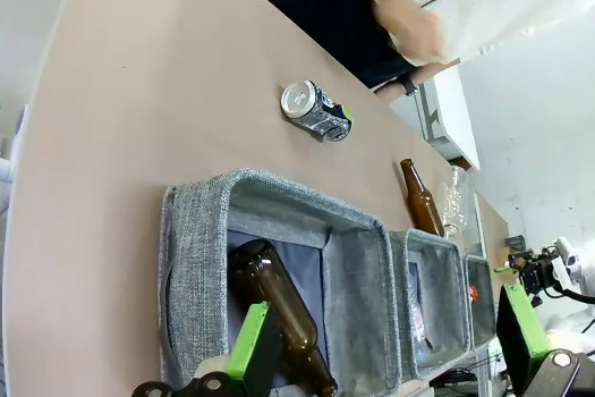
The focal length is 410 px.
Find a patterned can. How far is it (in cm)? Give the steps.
Position in the image: (307, 106)
Endpoints: (304, 128), (327, 96)
Apparent span = √((327 - 304)² + (128 - 96)²) = 39 px
Actual span ≈ 5.2 cm
Depth = focal length × actual span / apparent span = 410 × 5.2 / 39 = 54.7 cm
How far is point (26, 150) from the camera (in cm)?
22.8
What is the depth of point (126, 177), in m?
0.30
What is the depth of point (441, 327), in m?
0.77
